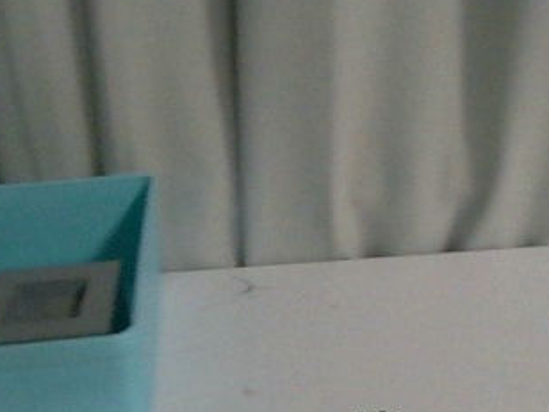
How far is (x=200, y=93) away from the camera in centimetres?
58.2

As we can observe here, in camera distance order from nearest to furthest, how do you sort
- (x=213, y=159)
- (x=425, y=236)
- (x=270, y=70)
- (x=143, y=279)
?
(x=143, y=279)
(x=270, y=70)
(x=213, y=159)
(x=425, y=236)

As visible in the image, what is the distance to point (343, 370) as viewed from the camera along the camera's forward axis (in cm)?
52.5

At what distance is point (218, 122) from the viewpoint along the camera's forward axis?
0.596 metres

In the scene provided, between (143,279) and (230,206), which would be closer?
(143,279)

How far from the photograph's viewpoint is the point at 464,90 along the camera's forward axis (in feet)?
1.992

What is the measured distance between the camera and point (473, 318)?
578 millimetres

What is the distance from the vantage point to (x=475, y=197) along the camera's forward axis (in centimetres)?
65.9

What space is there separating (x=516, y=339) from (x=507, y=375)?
45mm

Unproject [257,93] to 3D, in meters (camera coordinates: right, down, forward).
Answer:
(-0.013, -0.088, 0.574)

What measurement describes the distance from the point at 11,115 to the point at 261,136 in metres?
0.199

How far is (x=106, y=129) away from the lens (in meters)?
0.591

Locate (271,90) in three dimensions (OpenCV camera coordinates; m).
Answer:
(-0.002, -0.091, 0.574)

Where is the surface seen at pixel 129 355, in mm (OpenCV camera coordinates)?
(-84, 87, 407)

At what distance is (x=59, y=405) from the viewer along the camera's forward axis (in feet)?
1.366

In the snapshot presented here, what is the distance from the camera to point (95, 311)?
460 millimetres

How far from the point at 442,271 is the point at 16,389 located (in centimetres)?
39.0

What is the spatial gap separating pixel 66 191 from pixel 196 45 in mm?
163

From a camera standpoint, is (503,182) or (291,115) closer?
(291,115)

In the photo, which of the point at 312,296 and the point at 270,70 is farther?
the point at 312,296

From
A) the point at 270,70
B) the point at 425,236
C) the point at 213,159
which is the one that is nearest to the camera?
the point at 270,70

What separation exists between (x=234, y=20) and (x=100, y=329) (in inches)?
10.30

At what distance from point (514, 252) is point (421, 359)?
193 mm
